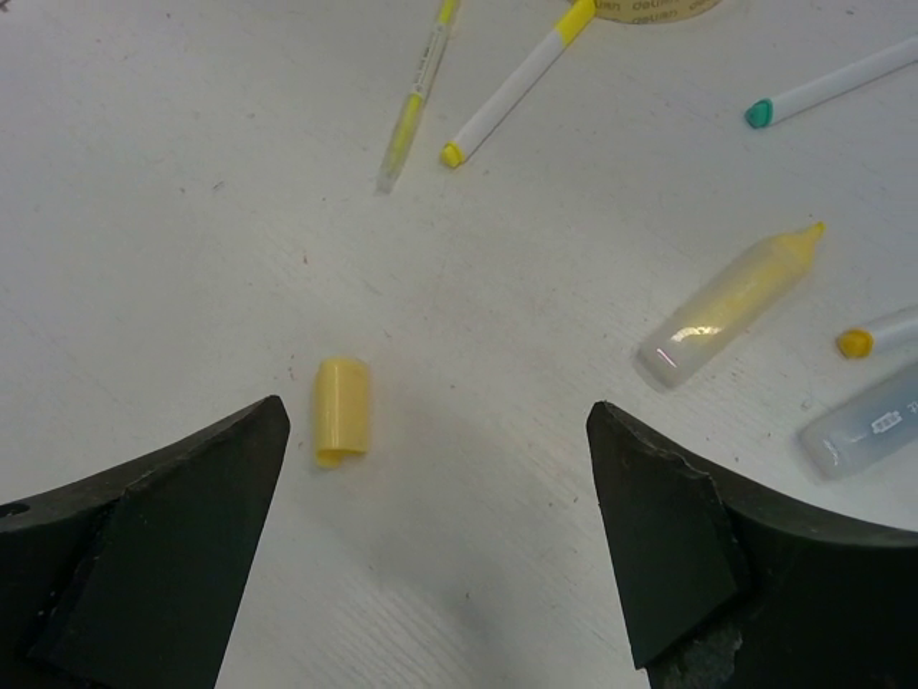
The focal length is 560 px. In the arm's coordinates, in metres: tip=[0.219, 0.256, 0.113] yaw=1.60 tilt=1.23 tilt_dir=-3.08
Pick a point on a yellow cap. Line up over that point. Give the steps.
Yellow cap: pixel (342, 379)
Spot straight below the gripper: (463, 466)
Error right in the picture ~ -0.050 m
Error up in the picture ~ 0.033 m
Picture right, in the arm's axes = (cos(yaw), sin(yaw)) = (cos(1.60), sin(1.60)) = (-0.029, 1.000)
Picture up, in the arm's axes = (-sin(yaw), cos(yaw)) = (-1.000, -0.029)
Move = error right * picture right + error up * picture up = -0.050 * (-0.029, 1.000) + 0.033 * (-1.000, -0.029) = (-0.032, -0.051) m
New position = tip + move = (0.219, 0.256) + (-0.032, -0.051) = (0.187, 0.205) m
Distance to move = sqrt((-0.032)**2 + (-0.051)**2) = 0.060 m
Already lined up (within 0.02 m)? 0.060 >= 0.02, so no
